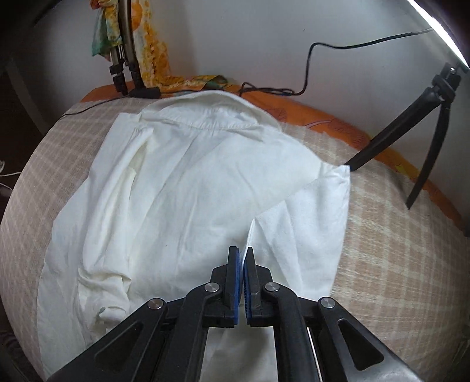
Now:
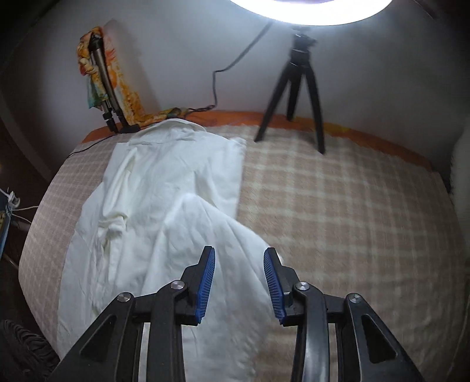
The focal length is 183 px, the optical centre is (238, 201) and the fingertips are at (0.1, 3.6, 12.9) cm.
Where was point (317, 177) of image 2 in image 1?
[405, 245]
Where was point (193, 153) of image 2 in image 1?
[265, 171]
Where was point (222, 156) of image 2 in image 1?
[316, 200]
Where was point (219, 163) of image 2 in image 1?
[310, 215]
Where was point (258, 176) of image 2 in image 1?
[355, 236]
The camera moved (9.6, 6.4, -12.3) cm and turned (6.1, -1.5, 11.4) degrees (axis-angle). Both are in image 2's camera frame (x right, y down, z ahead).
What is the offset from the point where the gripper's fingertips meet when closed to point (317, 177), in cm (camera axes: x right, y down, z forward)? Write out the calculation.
Same point in image 1: (405, 245)
Lens distortion: too large to triangulate
Depth by eye ≈ 25.8 cm
Right of the camera ≈ 12.0 cm
Down from the camera ≈ -3.7 cm
Offset = (right, down, depth) − fingertips = (12.0, -3.7, 25.8) − (0.1, 3.6, 12.9) = (11.9, -7.3, 12.9) cm
Is that point where the fingertips would close? no
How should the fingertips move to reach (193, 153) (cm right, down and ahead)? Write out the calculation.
Same point in image 1: (265, 171)
Lens distortion: small
Corrected for the turn = (265, 171) rotated by (-6.1, 1.5, -11.4) degrees = (265, 185)
Disparity in x = 265 − 193 = 72 px
Pixels from centre = 265 − 238 = 27 px
Depth = (focal length × move right − pixels from centre × move ahead) / disparity = (183 × 9.6 − 27 × (-12.3)) / 72 = (1756.8 − (-332.1)) / 72 = 2088.9 / 72 = 29.0 cm
Right of the camera ≈ -7.5 cm
Down from the camera ≈ -8.0 cm
Offset = (right, down, depth) − fingertips = (-7.5, -8.0, 29.0) − (0.1, 3.6, 12.9) = (-7.6, -11.6, 16.1) cm
Is that point where the fingertips would close? no
